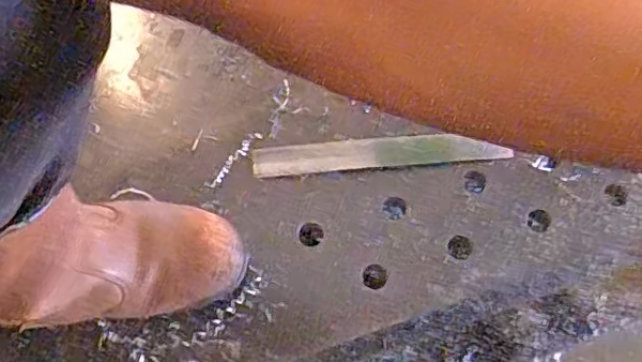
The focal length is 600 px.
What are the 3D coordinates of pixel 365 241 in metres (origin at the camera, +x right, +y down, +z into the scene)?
(0.045, 0.061, 0.604)

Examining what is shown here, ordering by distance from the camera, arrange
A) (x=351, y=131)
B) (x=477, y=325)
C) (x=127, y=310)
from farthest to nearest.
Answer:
1. (x=351, y=131)
2. (x=477, y=325)
3. (x=127, y=310)

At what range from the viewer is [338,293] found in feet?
1.92

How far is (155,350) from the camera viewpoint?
551 millimetres

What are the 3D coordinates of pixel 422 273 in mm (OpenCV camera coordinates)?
(100, 92, 596)

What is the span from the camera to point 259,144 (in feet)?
2.08

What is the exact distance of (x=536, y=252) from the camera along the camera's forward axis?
607 mm

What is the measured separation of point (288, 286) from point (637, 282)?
339 millimetres

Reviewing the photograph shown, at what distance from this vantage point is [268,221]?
23.77 inches

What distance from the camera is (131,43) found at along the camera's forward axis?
2.230 feet

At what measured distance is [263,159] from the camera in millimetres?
626

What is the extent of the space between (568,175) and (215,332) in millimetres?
392

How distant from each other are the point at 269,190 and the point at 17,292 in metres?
0.25

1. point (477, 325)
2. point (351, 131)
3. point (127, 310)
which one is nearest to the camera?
point (127, 310)

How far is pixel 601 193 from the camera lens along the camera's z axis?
62.6 cm

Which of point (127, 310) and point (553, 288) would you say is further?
point (553, 288)

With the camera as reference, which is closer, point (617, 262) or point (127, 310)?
point (127, 310)

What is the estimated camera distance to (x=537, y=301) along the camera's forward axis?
23.14 inches

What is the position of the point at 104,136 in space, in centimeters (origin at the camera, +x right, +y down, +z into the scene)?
(-22.7, -4.7, 62.9)

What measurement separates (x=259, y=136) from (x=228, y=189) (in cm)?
6.7

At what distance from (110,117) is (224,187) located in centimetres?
15.1

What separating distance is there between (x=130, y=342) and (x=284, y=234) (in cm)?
17.5
